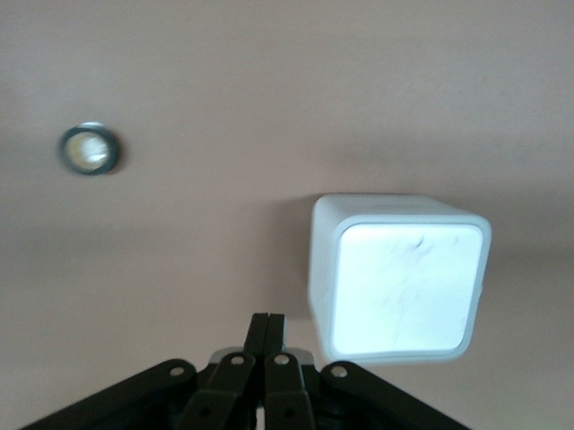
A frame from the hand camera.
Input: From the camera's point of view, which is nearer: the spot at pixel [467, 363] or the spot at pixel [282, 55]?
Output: spot at pixel [282, 55]
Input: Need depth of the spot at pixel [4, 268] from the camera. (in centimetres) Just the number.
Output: 39.0
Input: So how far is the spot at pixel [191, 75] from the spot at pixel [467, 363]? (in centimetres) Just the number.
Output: 52.2
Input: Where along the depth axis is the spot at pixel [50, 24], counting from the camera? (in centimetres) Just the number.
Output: 33.2
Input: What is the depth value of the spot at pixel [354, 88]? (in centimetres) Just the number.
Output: 37.8
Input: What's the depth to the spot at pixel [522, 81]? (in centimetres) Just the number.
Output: 39.4
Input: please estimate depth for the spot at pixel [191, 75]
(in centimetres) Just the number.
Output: 35.7
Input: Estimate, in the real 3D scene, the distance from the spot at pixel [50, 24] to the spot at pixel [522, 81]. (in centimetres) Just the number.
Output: 50.1
